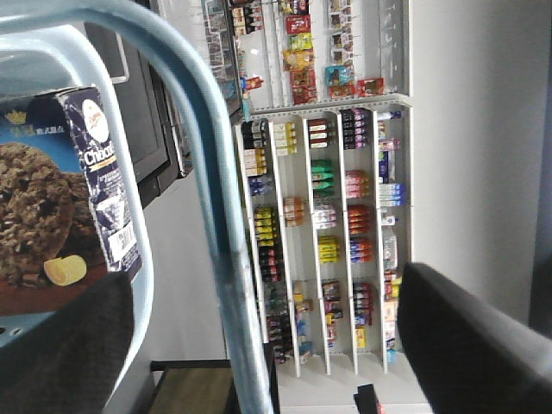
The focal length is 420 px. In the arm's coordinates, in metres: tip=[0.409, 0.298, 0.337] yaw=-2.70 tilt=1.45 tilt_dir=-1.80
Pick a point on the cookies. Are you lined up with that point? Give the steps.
Cookies: at (60, 198)
Spot straight below the gripper: (242, 294)
Error right in the picture ≈ 0.062 m, after correcting for the viewing angle (in raw pixels, the point is left of the landing spot)
Error up in the picture ≈ 0.073 m
Picture right, in the arm's axes = (cos(yaw), sin(yaw)) = (cos(-2.70), sin(-2.70)) = (-0.904, -0.427)
Picture up, in the arm's axes = (-sin(yaw), cos(yaw)) = (0.427, -0.904)
Move = error right * picture right + error up * picture up = 0.062 * (-0.904, -0.427) + 0.073 * (0.427, -0.904) = (-0.025, -0.092) m
Target = tip + move = (0.409, 0.298) + (-0.025, -0.092) = (0.384, 0.206) m
Length of the move = sqrt((-0.025)^2 + (-0.092)^2) = 0.095 m
Lined up (within 0.02 m)? 0.095 >= 0.02, so no
